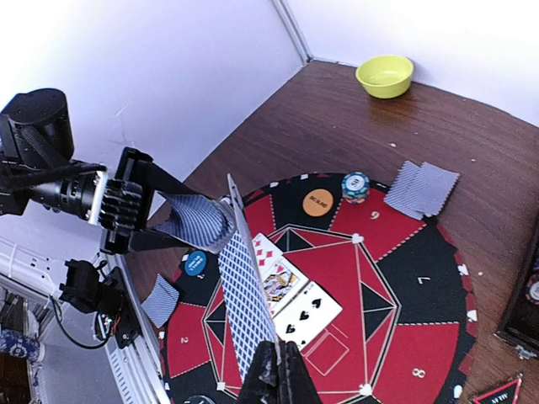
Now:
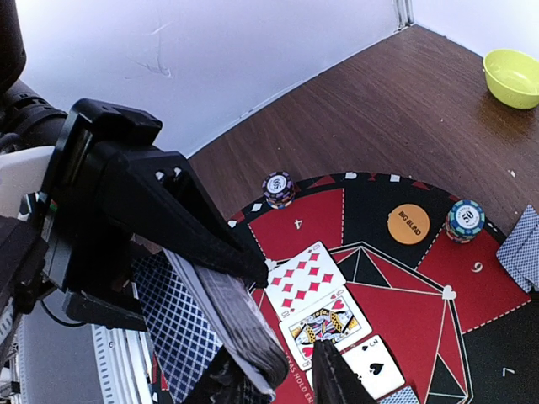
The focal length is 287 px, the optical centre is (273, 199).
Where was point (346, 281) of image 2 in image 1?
[283, 252]
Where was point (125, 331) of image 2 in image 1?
[135, 347]
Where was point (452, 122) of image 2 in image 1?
[342, 125]
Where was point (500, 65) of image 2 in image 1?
[372, 71]
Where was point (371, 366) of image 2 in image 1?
[313, 302]
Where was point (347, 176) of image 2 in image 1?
[271, 185]
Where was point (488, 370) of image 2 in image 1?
[405, 283]
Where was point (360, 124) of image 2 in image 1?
[276, 148]
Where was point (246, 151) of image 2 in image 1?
[201, 190]
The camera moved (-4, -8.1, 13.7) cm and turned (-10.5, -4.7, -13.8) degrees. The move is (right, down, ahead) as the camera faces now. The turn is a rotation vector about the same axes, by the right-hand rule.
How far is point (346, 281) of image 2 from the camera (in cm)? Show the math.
Match in image 1: (283, 252)
Lens distortion: small
Corrected for the turn = (283, 252) rotated by (10.5, 4.7, 13.8) degrees = (300, 203)
Disparity in y = 203 - 281 = -78 px
Pixels from centre = 203 - 199 = 4 px
Depth = (focal length · move down - pixels from centre · move ahead) / disparity = (287 · (-8.1) - 4 · 13.7) / (-78) = (-2324.7 - 54.8) / (-78) = -2379.5 / (-78) = 30.5 cm
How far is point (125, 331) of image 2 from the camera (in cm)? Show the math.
Match in image 1: (135, 347)
Lens distortion: too large to triangulate
Estimated depth ≈ 37.3 cm
